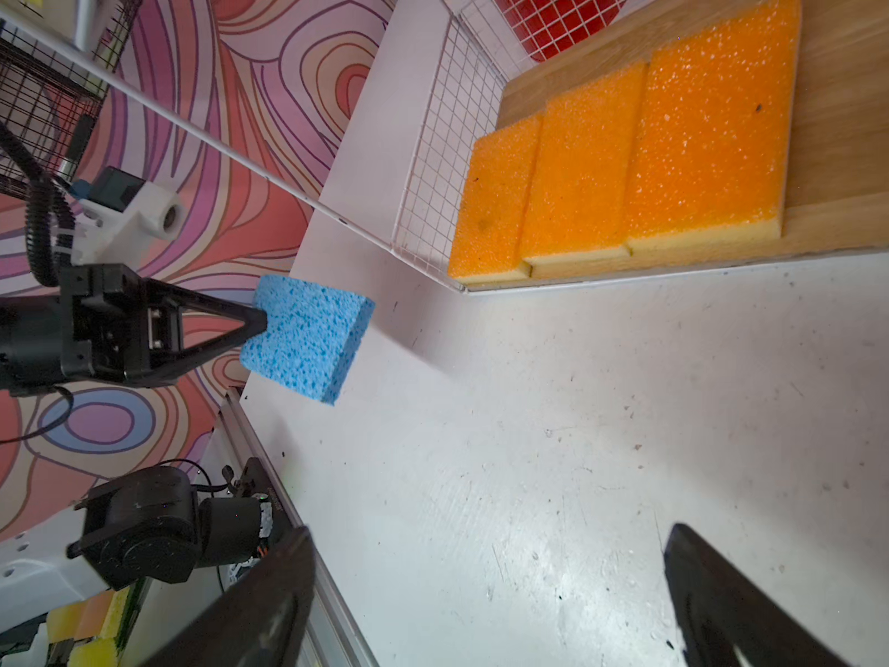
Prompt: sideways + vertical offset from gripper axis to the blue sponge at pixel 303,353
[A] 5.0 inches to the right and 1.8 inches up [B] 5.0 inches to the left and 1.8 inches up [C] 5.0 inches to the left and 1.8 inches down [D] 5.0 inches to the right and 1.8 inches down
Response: C

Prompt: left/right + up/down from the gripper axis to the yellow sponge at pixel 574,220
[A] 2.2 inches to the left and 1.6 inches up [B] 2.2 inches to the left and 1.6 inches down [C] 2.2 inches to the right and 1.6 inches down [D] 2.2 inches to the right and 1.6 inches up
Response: D

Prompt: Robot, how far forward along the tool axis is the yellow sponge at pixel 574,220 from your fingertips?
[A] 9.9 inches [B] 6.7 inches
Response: B

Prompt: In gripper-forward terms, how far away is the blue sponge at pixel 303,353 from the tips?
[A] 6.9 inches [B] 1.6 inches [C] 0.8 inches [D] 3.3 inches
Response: A

